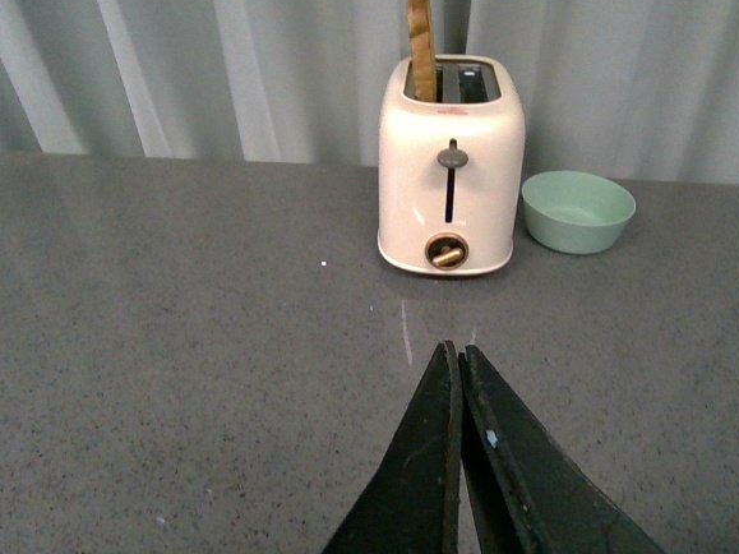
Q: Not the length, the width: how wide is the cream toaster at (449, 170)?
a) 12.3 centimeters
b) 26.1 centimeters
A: a
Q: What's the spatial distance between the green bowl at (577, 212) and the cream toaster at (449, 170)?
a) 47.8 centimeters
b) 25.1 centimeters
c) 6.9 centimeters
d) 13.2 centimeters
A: b
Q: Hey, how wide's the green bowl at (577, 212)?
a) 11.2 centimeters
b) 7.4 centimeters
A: a
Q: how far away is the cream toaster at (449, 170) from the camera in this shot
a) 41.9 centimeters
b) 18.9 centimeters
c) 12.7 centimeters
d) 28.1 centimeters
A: a
